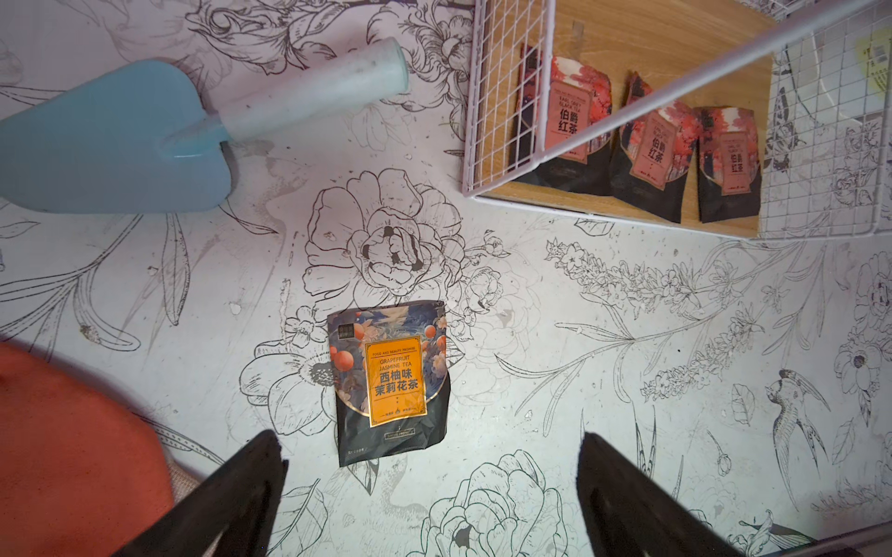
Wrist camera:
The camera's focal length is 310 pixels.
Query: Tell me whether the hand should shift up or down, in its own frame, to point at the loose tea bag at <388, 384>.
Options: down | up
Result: down
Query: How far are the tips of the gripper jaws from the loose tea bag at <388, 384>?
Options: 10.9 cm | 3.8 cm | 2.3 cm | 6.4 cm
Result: 10.9 cm
